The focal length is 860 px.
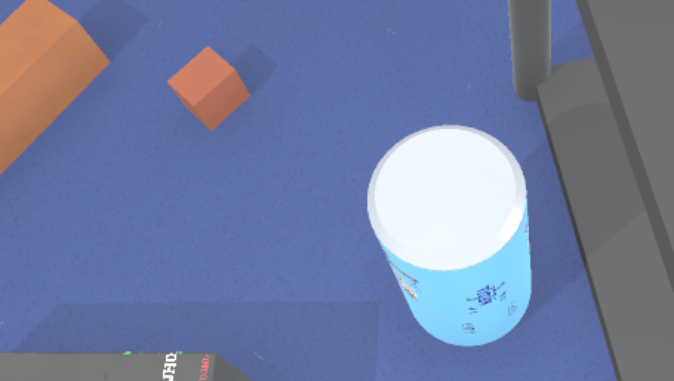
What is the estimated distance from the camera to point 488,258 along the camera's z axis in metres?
0.34

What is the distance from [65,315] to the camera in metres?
0.50

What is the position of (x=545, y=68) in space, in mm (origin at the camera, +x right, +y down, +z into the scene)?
(116, -67, 469)

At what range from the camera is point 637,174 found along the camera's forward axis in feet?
0.87

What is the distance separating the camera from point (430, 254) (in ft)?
1.11

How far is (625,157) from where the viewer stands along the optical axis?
449 mm

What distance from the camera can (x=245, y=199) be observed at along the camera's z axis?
50.9cm

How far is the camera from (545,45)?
1.472 feet

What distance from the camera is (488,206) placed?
1.117 feet

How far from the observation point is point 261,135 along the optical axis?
20.69 inches
